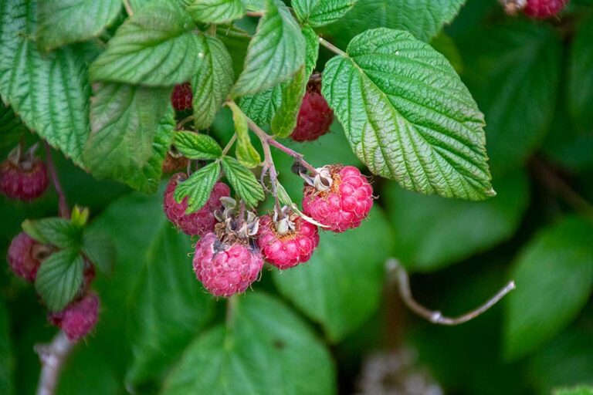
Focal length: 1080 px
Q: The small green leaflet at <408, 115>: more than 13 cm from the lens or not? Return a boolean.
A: true
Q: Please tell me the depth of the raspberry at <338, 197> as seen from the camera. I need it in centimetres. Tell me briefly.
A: About 27.0 cm from the camera.
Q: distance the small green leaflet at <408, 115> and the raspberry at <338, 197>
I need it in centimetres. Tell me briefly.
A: ~3.0 cm
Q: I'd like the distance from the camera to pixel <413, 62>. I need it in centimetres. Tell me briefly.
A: It's roughly 28.0 cm from the lens.
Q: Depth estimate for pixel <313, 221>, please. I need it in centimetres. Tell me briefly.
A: Somewhere near 27.2 cm.
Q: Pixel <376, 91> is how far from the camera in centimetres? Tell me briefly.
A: Looks like 28.2 cm.
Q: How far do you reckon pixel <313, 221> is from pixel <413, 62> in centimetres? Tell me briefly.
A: Around 4.9 cm.
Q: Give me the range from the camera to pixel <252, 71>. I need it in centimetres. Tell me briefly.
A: I'd say 24.8 cm.
